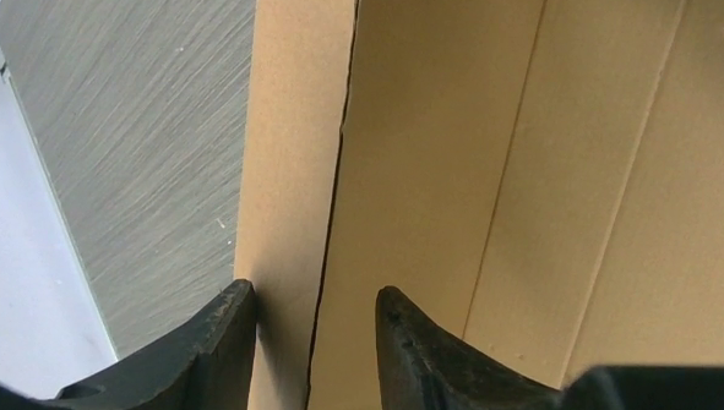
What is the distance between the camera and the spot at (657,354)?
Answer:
26.5 cm
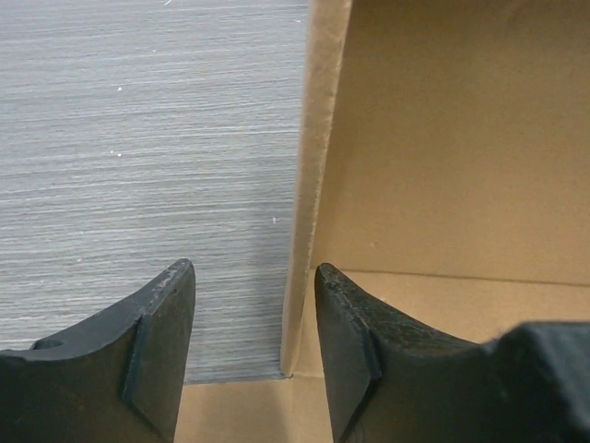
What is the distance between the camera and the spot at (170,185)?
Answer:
25.4 cm
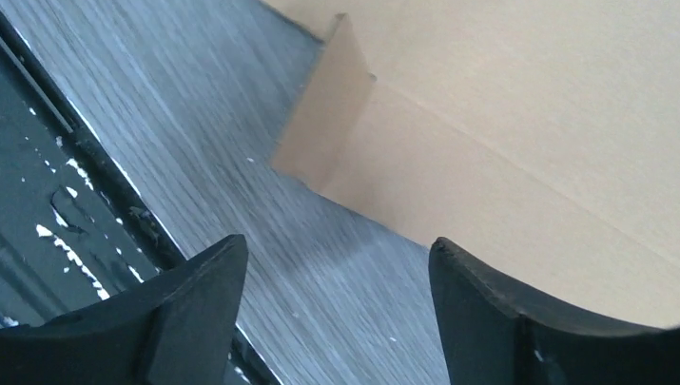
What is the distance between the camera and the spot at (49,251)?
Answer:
16.5 cm
